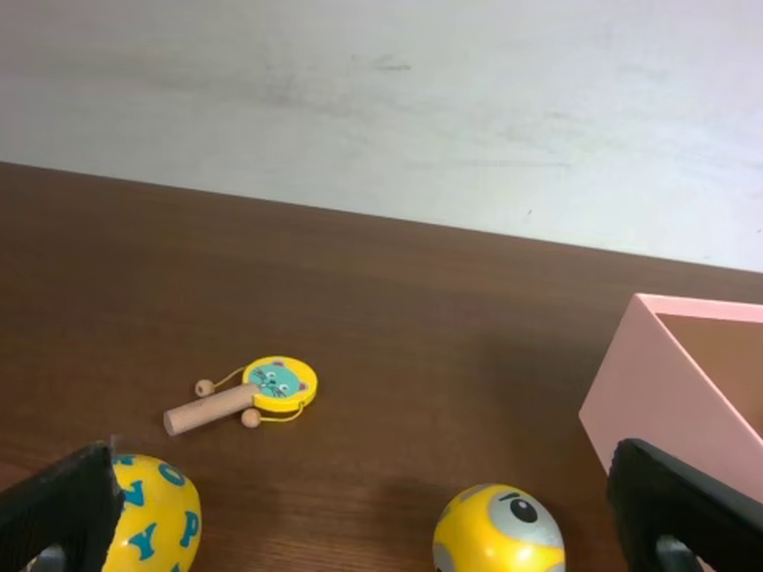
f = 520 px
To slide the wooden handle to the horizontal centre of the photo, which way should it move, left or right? right
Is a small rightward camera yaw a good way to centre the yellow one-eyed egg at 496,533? yes
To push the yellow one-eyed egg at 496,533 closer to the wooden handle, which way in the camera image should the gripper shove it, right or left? left
